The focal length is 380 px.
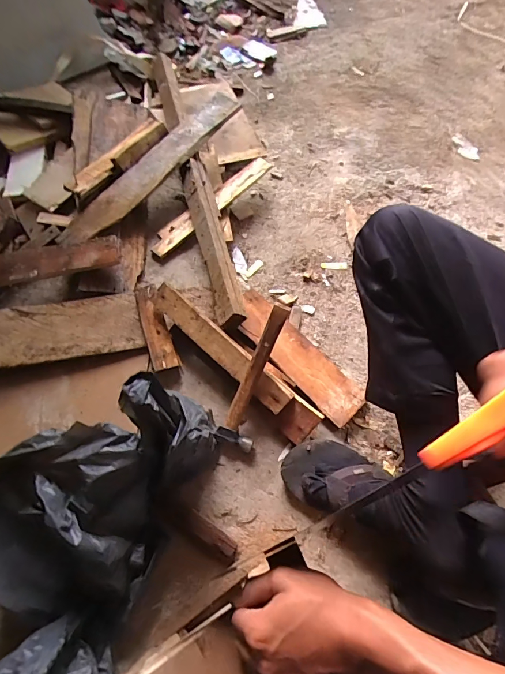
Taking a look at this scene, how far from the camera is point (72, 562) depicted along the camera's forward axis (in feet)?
1.737

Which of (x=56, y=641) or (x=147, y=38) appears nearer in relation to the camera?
(x=56, y=641)

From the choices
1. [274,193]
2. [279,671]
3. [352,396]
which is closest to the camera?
[279,671]

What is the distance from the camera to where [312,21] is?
1.289m

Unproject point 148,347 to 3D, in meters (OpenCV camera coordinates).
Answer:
(-0.193, 0.019, 0.697)

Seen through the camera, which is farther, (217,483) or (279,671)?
(217,483)

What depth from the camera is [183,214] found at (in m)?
0.851

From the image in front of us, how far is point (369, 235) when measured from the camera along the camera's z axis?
0.540 metres

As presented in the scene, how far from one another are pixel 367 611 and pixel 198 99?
117.7 centimetres

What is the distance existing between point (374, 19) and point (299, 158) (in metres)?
0.751

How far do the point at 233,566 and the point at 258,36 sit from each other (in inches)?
59.08

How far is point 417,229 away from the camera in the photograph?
20.22 inches

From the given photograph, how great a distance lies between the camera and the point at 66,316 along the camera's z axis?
0.715 meters

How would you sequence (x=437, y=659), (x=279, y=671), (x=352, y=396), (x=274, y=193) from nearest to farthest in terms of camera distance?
(x=437, y=659) < (x=279, y=671) < (x=352, y=396) < (x=274, y=193)

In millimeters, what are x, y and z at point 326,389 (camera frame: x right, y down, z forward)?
(134, 95, 686)

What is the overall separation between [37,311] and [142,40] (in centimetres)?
96.5

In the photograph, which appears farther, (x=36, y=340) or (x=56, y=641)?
(x=36, y=340)

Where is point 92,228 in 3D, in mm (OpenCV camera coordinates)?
(-331, -224, 779)

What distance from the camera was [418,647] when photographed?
263 millimetres

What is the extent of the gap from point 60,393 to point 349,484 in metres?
0.513

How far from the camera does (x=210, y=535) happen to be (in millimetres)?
565

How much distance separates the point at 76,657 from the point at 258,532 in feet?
0.900

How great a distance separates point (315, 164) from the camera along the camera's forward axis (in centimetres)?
100.1
